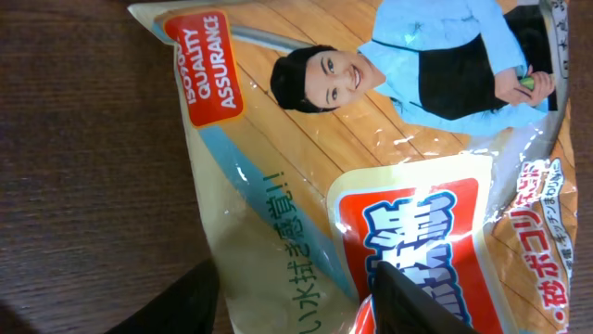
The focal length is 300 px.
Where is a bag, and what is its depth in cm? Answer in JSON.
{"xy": [343, 189], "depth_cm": 7.5}
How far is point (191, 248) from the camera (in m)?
0.101
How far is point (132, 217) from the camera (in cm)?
9.7
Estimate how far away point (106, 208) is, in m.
0.096
